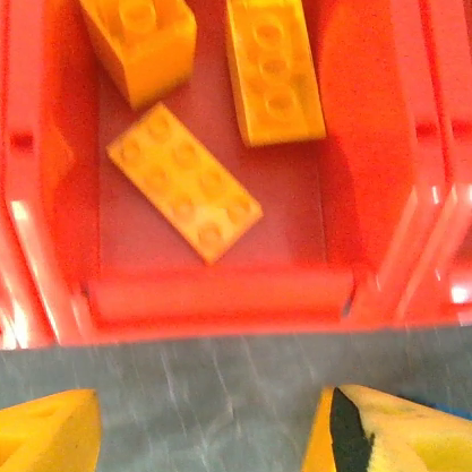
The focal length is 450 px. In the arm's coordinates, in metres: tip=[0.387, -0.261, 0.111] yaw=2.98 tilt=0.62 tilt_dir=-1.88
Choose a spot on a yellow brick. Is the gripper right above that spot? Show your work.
Yellow brick: at (168, 164)
Where the gripper would land: (188, 365)
Error right in the picture ≈ -0.010 m
Error up in the picture ≈ 0.084 m
Picture right, in the arm's axes = (cos(yaw), sin(yaw)) = (cos(2.98), sin(2.98)) = (-0.987, 0.161)
Picture up, in the arm's axes = (-sin(yaw), cos(yaw)) = (-0.161, -0.987)
Move = error right * picture right + error up * picture up = -0.010 * (-0.987, 0.161) + 0.084 * (-0.161, -0.987) = (-0.004, -0.085) m
Target = tip + move = (0.387, -0.261) + (-0.004, -0.085) = (0.383, -0.346) m
Distance to move = sqrt((-0.004)^2 + (-0.085)^2) = 0.085 m
Lined up (within 0.02 m)? 0.085 >= 0.02, so no
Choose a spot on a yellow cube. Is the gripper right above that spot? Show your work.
Yellow cube: at (139, 20)
Where the gripper would land: (188, 365)
Error right in the picture ≈ -0.020 m
Error up in the picture ≈ 0.127 m
Picture right, in the arm's axes = (cos(yaw), sin(yaw)) = (cos(2.98), sin(2.98)) = (-0.987, 0.161)
Picture up, in the arm's axes = (-sin(yaw), cos(yaw)) = (-0.161, -0.987)
Move = error right * picture right + error up * picture up = -0.020 * (-0.987, 0.161) + 0.127 * (-0.161, -0.987) = (-0.001, -0.129) m
Target = tip + move = (0.387, -0.261) + (-0.001, -0.129) = (0.386, -0.390) m
Distance to move = sqrt((-0.001)^2 + (-0.129)^2) = 0.129 m
Lined up (within 0.02 m)? 0.129 >= 0.02, so no
